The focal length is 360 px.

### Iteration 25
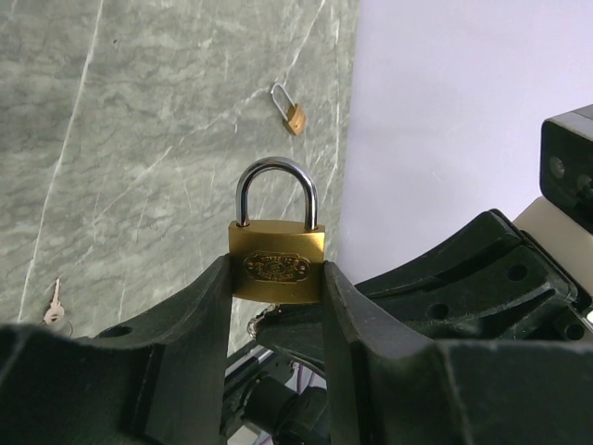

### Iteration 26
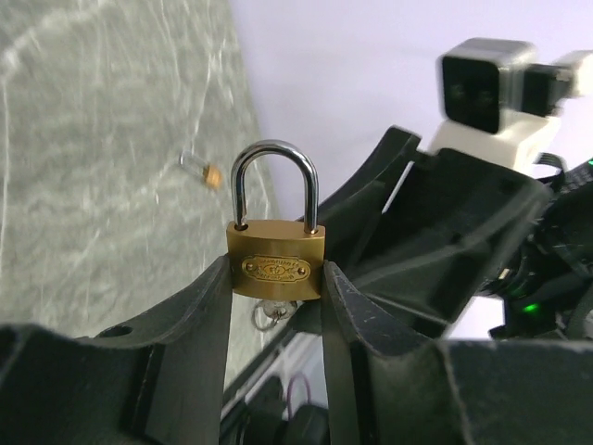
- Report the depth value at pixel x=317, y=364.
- Around 73.8 cm.
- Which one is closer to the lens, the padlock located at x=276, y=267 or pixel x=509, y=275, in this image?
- The padlock located at x=276, y=267 is closer to the camera.
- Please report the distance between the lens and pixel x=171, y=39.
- About 48.3 cm.
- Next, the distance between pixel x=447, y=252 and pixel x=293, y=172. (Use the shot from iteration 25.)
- Around 8.6 cm, point to point.
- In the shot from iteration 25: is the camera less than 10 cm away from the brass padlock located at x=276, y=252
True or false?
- False.
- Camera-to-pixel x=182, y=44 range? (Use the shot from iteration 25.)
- 30.6 cm from the camera.
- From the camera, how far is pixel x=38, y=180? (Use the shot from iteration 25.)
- 24.0 cm or so.
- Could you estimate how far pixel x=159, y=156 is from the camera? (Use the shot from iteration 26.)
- 44.9 cm from the camera.
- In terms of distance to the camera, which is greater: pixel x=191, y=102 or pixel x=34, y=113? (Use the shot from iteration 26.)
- It's pixel x=191, y=102.
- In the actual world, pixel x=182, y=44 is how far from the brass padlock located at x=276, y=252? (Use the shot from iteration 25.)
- Estimated: 25.2 cm.
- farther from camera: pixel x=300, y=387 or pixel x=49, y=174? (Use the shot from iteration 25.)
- Probably pixel x=300, y=387.
